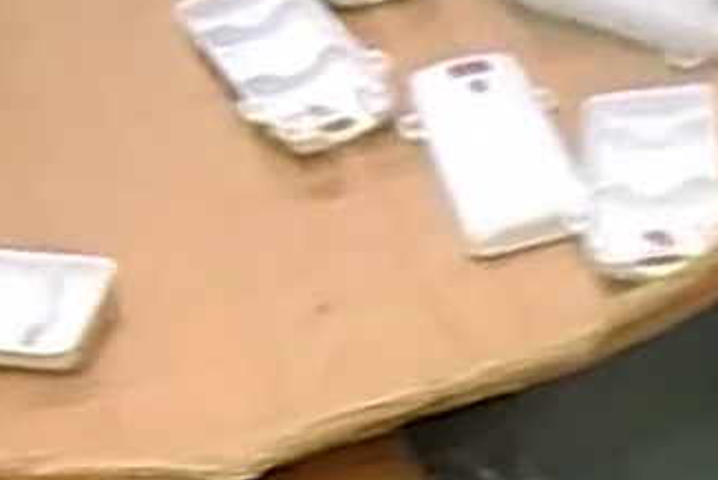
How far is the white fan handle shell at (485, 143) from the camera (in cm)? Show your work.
Edge pixels: (454, 57), (536, 246)
True size ≈ 6.9 cm
Apparent size = √((536 − 454)² + (246 − 57)²) = 206 px
Focal length ≈ 1670 px
Distance = focal length × true size / apparent size = 1670 × 6.9 / 206 = 55.9 cm
